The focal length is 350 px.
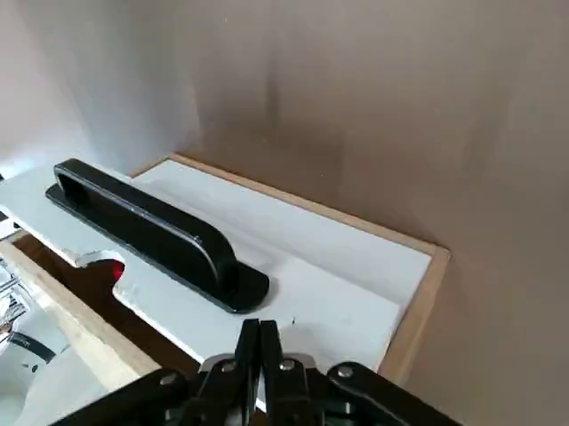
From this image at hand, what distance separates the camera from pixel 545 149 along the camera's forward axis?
0.200 m

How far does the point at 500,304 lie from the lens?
10.80 inches

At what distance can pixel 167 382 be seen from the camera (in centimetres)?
10.2

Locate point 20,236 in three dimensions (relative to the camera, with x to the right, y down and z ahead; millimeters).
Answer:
(-247, 21, 317)

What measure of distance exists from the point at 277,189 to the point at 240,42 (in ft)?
0.463

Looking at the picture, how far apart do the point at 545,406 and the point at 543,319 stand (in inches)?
4.20

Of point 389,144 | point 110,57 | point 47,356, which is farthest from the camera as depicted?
point 47,356

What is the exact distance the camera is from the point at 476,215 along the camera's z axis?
24.6cm

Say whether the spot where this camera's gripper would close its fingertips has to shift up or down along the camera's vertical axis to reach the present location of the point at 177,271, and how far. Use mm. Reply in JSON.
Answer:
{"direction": "up", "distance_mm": 20}

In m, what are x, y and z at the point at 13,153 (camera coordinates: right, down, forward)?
(-0.707, -0.160, 0.887)

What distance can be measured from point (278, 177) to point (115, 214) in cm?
15.6

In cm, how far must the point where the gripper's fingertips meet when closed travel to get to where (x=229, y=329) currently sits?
4.0

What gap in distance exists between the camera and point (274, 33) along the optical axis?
26.3cm

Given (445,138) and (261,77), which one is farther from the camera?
(261,77)

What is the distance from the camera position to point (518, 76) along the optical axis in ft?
0.620

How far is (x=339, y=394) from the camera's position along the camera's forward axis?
0.100 meters

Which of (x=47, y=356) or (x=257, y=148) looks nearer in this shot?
(x=257, y=148)

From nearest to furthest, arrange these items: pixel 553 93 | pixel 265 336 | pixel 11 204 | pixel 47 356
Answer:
pixel 265 336
pixel 553 93
pixel 11 204
pixel 47 356

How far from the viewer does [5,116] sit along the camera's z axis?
0.759 meters

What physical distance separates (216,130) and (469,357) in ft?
1.111

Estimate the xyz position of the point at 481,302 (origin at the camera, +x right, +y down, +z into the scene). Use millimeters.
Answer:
(162, 73, 284)

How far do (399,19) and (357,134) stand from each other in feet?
0.272

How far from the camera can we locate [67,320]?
0.274 metres

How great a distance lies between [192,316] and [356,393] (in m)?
0.122

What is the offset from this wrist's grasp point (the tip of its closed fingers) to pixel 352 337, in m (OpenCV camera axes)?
(0.047, 0.017, 0.043)

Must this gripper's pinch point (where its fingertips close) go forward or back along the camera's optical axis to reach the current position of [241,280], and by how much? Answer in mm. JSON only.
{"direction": "forward", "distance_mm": 55}
